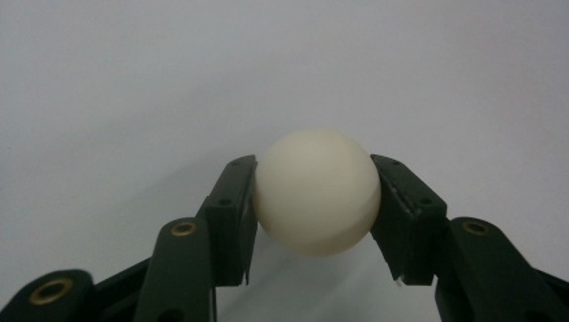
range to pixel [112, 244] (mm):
119
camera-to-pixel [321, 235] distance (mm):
73
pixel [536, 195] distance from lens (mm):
167
